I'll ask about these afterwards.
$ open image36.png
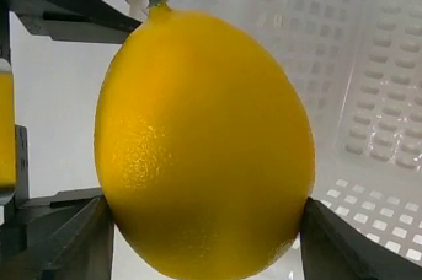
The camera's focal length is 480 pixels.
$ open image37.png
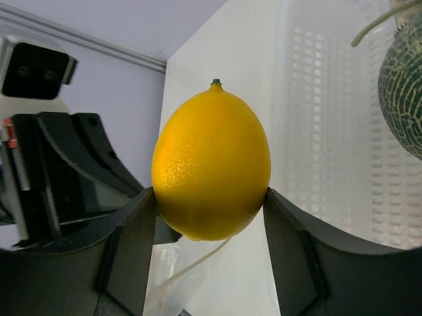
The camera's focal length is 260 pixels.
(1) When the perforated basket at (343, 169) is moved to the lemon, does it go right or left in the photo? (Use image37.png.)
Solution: left
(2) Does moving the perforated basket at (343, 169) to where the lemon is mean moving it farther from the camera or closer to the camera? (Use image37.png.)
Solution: closer
